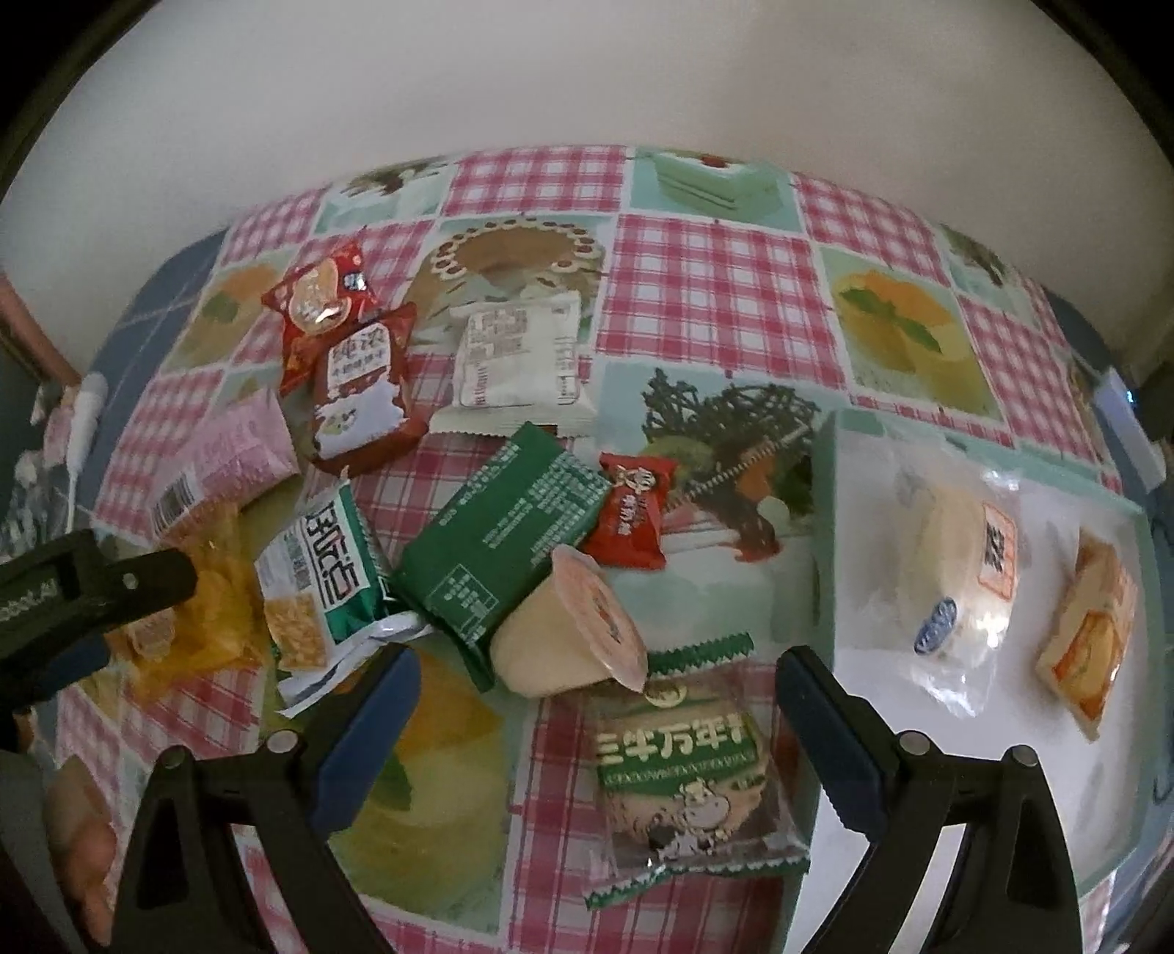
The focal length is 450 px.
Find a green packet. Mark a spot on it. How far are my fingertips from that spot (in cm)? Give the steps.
Where the fingertips would meet: at (598, 641), depth: about 12.9 cm
Green packet: at (483, 551), depth: about 13.7 cm
Ahead = object depth - fingertip depth = 13.7 - 12.9 = 0.8 cm
Right of the fingertips: about -3.5 cm
Down from the fingertips: about -2.6 cm
Distance = sqrt(ahead^2 + right^2 + down^2) = sqrt(0.8^2 + (-3.5)^2 + (-2.6)^2) = 4.4 cm
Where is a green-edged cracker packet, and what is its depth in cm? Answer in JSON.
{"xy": [323, 574], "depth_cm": 13.5}
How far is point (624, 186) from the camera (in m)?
0.240
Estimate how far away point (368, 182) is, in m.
0.253
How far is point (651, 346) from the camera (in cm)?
19.6
